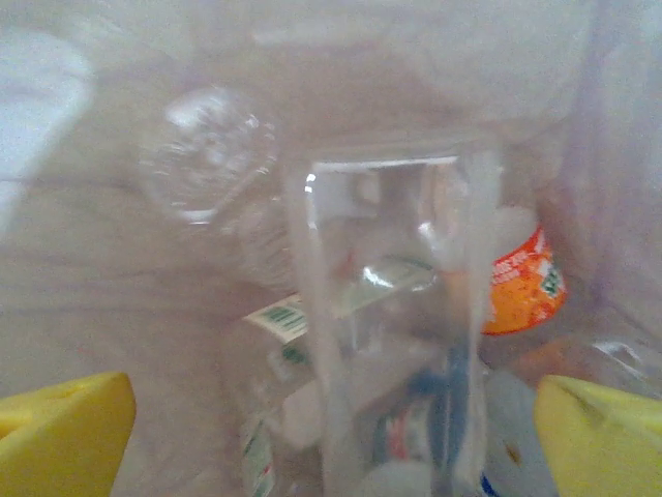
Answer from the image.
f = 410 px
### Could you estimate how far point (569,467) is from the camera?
8.2 centimeters

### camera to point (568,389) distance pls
8.3 centimeters

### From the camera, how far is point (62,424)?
7.1 centimeters

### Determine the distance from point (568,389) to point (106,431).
9.6 centimeters

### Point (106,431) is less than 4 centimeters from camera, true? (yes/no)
No

